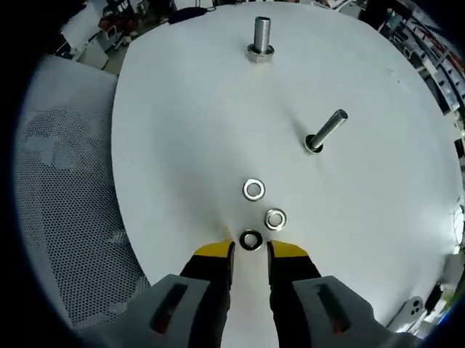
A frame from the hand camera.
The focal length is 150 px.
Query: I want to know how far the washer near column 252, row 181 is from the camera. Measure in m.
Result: 0.134 meters or so.
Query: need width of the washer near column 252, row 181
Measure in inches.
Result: About 0.7 inches.
